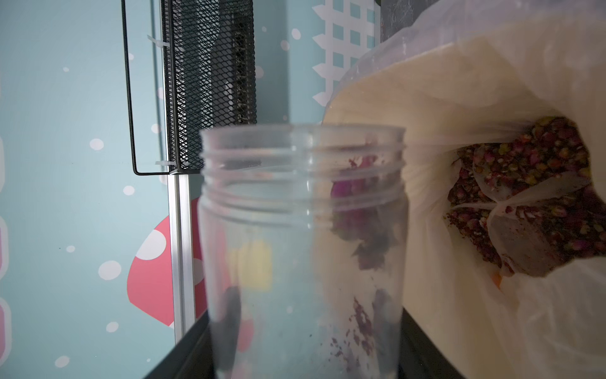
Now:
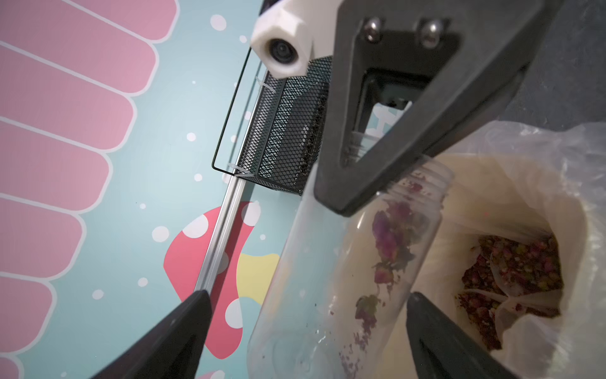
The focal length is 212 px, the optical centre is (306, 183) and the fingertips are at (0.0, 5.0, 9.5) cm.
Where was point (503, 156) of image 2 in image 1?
[500, 27]
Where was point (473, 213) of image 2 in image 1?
[450, 126]
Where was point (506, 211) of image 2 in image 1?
[487, 113]
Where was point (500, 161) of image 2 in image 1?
[494, 38]
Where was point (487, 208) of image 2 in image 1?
[466, 116]
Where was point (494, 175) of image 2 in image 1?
[478, 69]
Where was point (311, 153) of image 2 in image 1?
[247, 117]
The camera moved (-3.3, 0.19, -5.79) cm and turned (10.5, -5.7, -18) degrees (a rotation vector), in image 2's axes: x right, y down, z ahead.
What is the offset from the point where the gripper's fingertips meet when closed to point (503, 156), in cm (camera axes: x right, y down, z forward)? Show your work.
Same point in image 1: (500, 27)
Lens distortion: small
Corrected for the turn = (500, 27) rotated by (-10.5, 5.7, 18) degrees = (557, 135)
Disparity in x = 557 - 503 = 54 px
Pixels from centre = 557 - 306 = 251 px
Depth = (focal length · move right - pixels from centre · move ahead) / disparity = (212 · (-3.3) - 251 · (-5.79)) / 54 = (-699.6 - (-1453.29)) / 54 = 753.69 / 54 = 14.0 cm
Right of the camera = (x - centre x) · depth / focal length = (503 - 306) · 14.0 / 212 = 13.0 cm
Down from the camera = (y - centre y) · depth / focal length = (156 - 183) · 14.0 / 212 = -1.8 cm
From the fingertips = (right, down, depth) - fingertips = (13.0, -1.8, 14.0) - (0.0, 5.0, 9.5) = (13.0, -6.8, 4.5) cm
Between the fingers? no
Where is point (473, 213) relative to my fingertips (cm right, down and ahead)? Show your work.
Same point in image 1: (450, 126)
Lens distortion: small
Corrected for the turn = (450, 126) rotated by (-10.5, 5.7, 18) degrees = (486, 216)
Disparity in x = 486 - 473 = 13 px
Pixels from centre = 486 - 306 = 180 px
Depth = (focal length · move right - pixels from centre · move ahead) / disparity = (212 · (-3.3) - 180 · (-5.79)) / 13 = (-699.6 - (-1042.2)) / 13 = 342.6 / 13 = 26.4 cm
Right of the camera ≈ 20.9 cm
Down from the camera ≈ 3.4 cm
From the fingertips = (right, down, depth) - fingertips = (20.9, 3.4, 26.4) - (0.0, 5.0, 9.5) = (20.9, -1.6, 16.9) cm
Between the fingers? no
